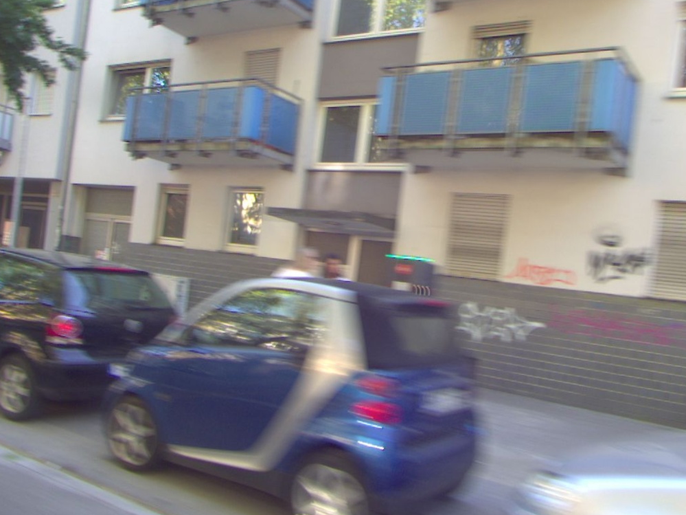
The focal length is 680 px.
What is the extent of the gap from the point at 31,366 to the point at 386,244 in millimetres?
7429

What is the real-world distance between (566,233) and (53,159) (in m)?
13.7

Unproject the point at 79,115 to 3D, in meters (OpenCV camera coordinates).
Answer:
(-6.73, -3.49, 18.23)

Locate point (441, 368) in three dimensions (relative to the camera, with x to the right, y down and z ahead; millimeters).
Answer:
(653, 700, 4391)

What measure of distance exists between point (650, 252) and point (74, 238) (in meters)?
14.4

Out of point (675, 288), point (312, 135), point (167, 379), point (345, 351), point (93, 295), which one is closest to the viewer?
point (345, 351)

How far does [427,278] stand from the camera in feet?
23.2

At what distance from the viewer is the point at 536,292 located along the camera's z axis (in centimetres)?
1042

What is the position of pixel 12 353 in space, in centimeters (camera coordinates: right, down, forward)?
(-301, 86, 642)

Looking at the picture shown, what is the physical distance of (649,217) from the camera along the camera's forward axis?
9567 millimetres

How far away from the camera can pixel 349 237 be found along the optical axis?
1305cm

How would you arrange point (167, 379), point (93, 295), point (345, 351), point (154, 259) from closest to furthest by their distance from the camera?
point (345, 351) → point (167, 379) → point (93, 295) → point (154, 259)

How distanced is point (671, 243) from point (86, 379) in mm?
7844

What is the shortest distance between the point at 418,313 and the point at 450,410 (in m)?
0.66

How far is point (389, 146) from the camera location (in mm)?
10833

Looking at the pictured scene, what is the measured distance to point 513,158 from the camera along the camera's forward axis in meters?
10.1

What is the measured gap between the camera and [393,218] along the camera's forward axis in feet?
40.3

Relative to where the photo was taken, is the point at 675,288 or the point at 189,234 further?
the point at 189,234

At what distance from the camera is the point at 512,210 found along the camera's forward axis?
35.5ft

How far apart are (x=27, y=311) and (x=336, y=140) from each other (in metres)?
8.87

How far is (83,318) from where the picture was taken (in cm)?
612

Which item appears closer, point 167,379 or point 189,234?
point 167,379

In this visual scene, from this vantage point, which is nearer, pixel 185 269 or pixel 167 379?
pixel 167 379
